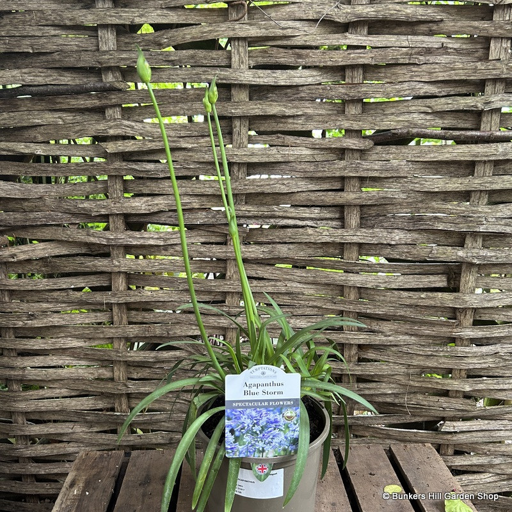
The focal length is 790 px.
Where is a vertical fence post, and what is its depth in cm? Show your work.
Location: (239, 139)
Opposite edges: (231, 341), (241, 6)
Apparent size = √((241 − 231)² + (341 − 6)²) = 335 px
Physical size ≈ 58.4 cm
Depth = focal length × physical size ÷ apparent size = 790 × 58.4 ÷ 335 = 137.7 cm
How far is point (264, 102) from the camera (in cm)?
136.4
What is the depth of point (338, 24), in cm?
135.4
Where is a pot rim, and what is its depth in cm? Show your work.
Location: (285, 457)
Opposite edges: (205, 447), (329, 428)
Apparent size = √((329 − 205)² + (447 − 428)²) = 125 px
Physical size ≈ 17.7 cm
Depth = focal length × physical size ÷ apparent size = 790 × 17.7 ÷ 125 = 111.9 cm
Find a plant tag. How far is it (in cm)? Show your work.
Location: (262, 413)
Opposite edges: (256, 457), (268, 365)
Apparent size = √((268 − 256)² + (457 − 365)²) = 93 px
Physical size ≈ 12.7 cm
Depth = focal length × physical size ÷ apparent size = 790 × 12.7 ÷ 93 = 107.9 cm
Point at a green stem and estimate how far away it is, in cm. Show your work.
Location: (184, 235)
Opposite edges: (148, 82), (222, 376)
Apparent size = √((222 − 148)² + (376 − 82)²) = 303 px
Physical size ≈ 41.0 cm
Depth = focal length × physical size ÷ apparent size = 790 × 41.0 ÷ 303 = 106.9 cm
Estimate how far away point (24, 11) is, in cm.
135.9
